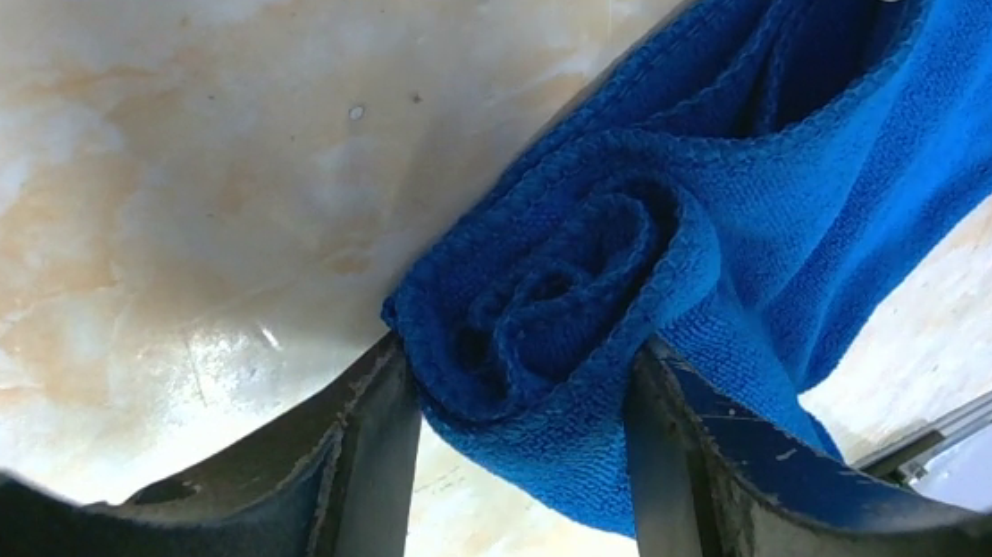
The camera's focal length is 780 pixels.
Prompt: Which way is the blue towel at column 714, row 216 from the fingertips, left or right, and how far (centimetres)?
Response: Roughly 3.7 cm to the right.

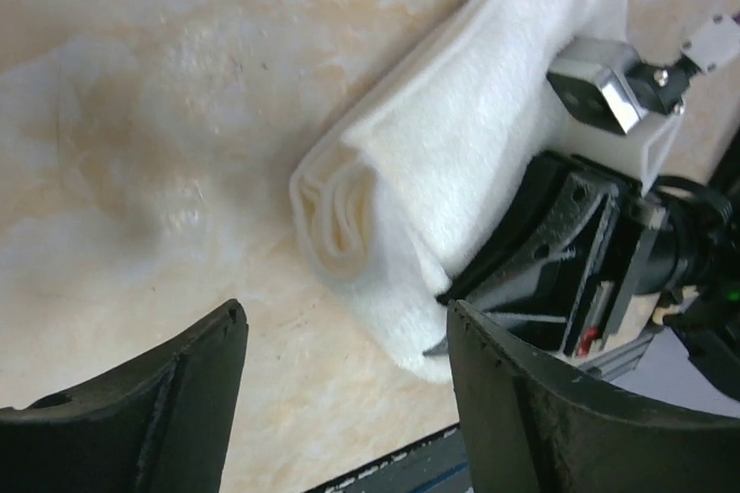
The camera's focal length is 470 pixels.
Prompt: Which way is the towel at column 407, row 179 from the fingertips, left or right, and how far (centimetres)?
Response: Roughly 2.6 cm to the right.

